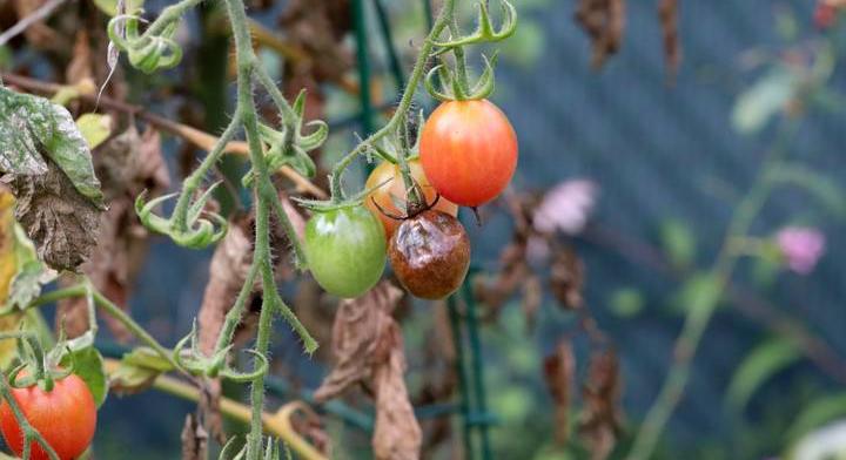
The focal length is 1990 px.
How much more depth does pixel <115, 161> have than pixel <40, 231>? -> about 6.8 inches
Can you tell if the green unripe tomato at pixel <346, 250> is more than 10 inches away from the camera? -> yes
Find the depth of pixel <434, 256>. -> about 23.4 inches
how far is the green unripe tomato at pixel <346, 250> from pixel <115, 161> in real life -> about 9.3 inches
How far away does the red tomato at pixel <469, 151> sit from the point where this was shot? -> about 23.1 inches
camera to pixel <350, 216> distance pls -> about 23.2 inches
Please compute the straight-line distance between pixel <40, 231> and the red tomato at pixel <469, 151>. -> about 5.5 inches
